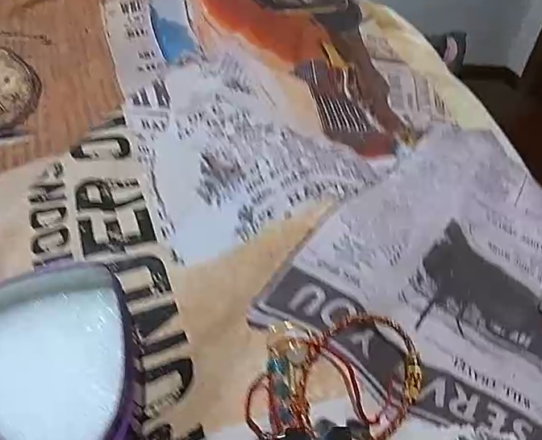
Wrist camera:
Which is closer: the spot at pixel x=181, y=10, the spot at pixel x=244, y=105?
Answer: the spot at pixel x=244, y=105
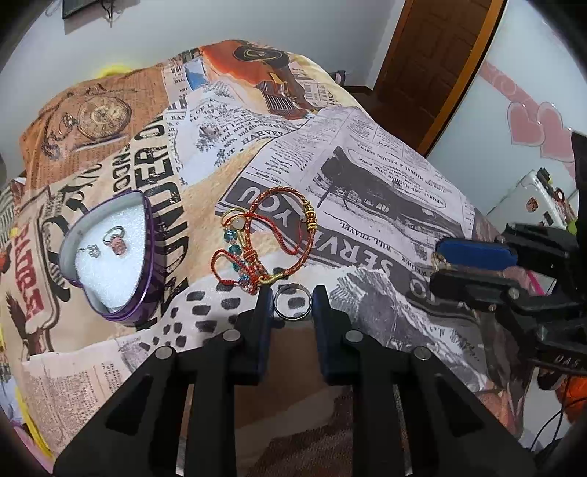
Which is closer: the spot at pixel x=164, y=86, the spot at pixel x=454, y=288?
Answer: the spot at pixel x=454, y=288
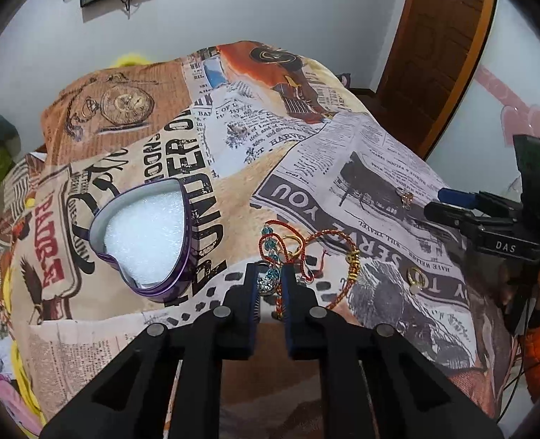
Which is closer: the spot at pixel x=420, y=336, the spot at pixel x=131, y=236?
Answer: the spot at pixel x=420, y=336
